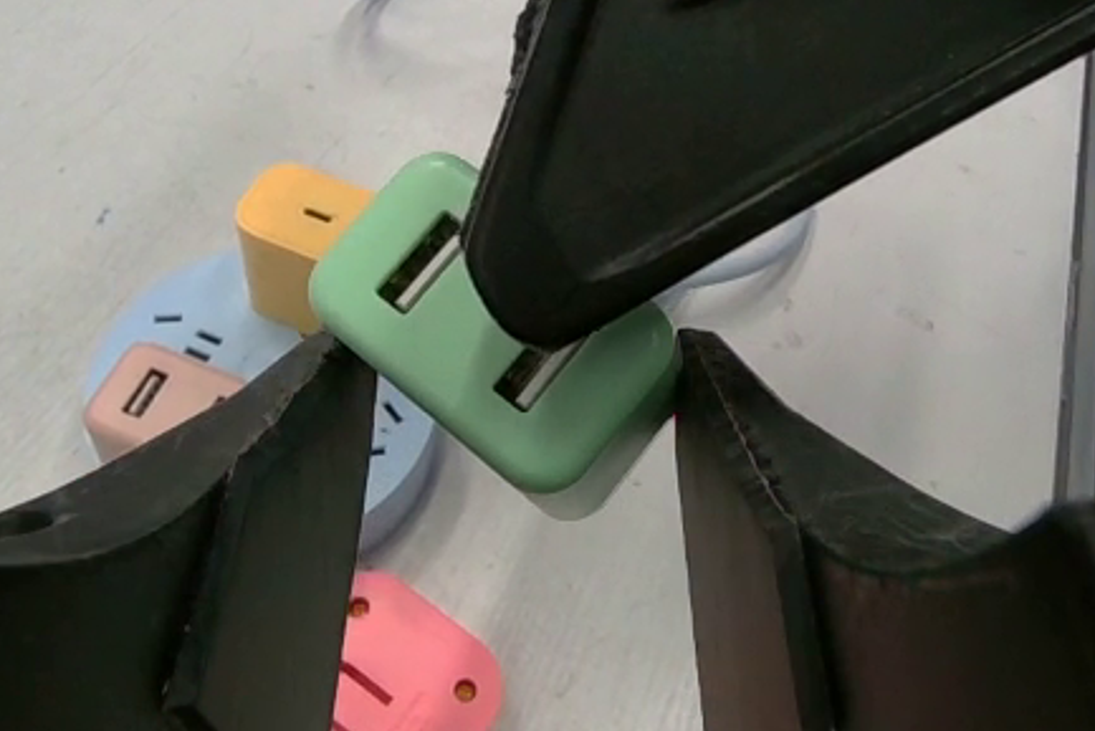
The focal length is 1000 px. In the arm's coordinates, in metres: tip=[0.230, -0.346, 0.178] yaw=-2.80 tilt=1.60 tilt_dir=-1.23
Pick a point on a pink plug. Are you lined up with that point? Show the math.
Pink plug: pixel (421, 684)
Going straight down, the gripper lands at: (527, 351)
Offset right in the picture ≈ -0.009 m
Offset up in the picture ≈ -0.004 m
Picture right, in the arm's axes = (cos(yaw), sin(yaw)) = (cos(-2.80), sin(-2.80)) = (-0.942, -0.335)
Picture up, in the arm's axes = (-sin(yaw), cos(yaw)) = (0.335, -0.942)
Move = offset right × picture right + offset up × picture up = -0.009 × (-0.942, -0.335) + (-0.004) × (0.335, -0.942) = (0.007, 0.007) m
New position = tip + move = (0.230, -0.346) + (0.007, 0.007) = (0.237, -0.339) m
Length of the move = √(0.007² + 0.007²) = 0.010 m
Lined up (within 0.02 m)? 0.010 < 0.02, so yes
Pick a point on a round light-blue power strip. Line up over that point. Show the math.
Round light-blue power strip: pixel (195, 312)
Going straight down, the gripper lands at: (527, 351)
Offset right in the picture ≈ -0.087 m
Offset up in the picture ≈ 0.093 m
Picture right, in the arm's axes = (cos(yaw), sin(yaw)) = (cos(-2.80), sin(-2.80)) = (-0.942, -0.335)
Picture up, in the arm's axes = (-sin(yaw), cos(yaw)) = (0.335, -0.942)
Move = offset right × picture right + offset up × picture up = -0.087 × (-0.942, -0.335) + 0.093 × (0.335, -0.942) = (0.113, -0.058) m
New position = tip + move = (0.230, -0.346) + (0.113, -0.058) = (0.343, -0.404) m
Length of the move = √(0.113² + (-0.058)²) = 0.127 m
Lined up already (within 0.02 m)? 0.127 ≥ 0.02, so no
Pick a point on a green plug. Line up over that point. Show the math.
Green plug: pixel (562, 421)
Going straight down, the gripper lands at: (527, 351)
Offset right in the picture ≈ 0.001 m
Offset up in the picture ≈ -0.028 m
Picture right, in the arm's axes = (cos(yaw), sin(yaw)) = (cos(-2.80), sin(-2.80)) = (-0.942, -0.335)
Picture up, in the arm's axes = (-sin(yaw), cos(yaw)) = (0.335, -0.942)
Move = offset right × picture right + offset up × picture up = 0.001 × (-0.942, -0.335) + (-0.028) × (0.335, -0.942) = (-0.010, 0.026) m
New position = tip + move = (0.230, -0.346) + (-0.010, 0.026) = (0.220, -0.320) m
Length of the move = √((-0.010)² + 0.026²) = 0.028 m
Lined up already (within 0.02 m)? 0.028 ≥ 0.02, so no
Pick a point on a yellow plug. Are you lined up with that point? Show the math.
Yellow plug: pixel (292, 216)
Going straight down, the gripper lands at: (527, 351)
Offset right in the picture ≈ -0.057 m
Offset up in the picture ≈ 0.098 m
Picture right, in the arm's axes = (cos(yaw), sin(yaw)) = (cos(-2.80), sin(-2.80)) = (-0.942, -0.335)
Picture up, in the arm's axes = (-sin(yaw), cos(yaw)) = (0.335, -0.942)
Move = offset right × picture right + offset up × picture up = -0.057 × (-0.942, -0.335) + 0.098 × (0.335, -0.942) = (0.087, -0.073) m
New position = tip + move = (0.230, -0.346) + (0.087, -0.073) = (0.317, -0.419) m
Length of the move = √(0.087² + (-0.073)²) = 0.114 m
Lined up (within 0.02 m)? 0.114 ≥ 0.02, so no
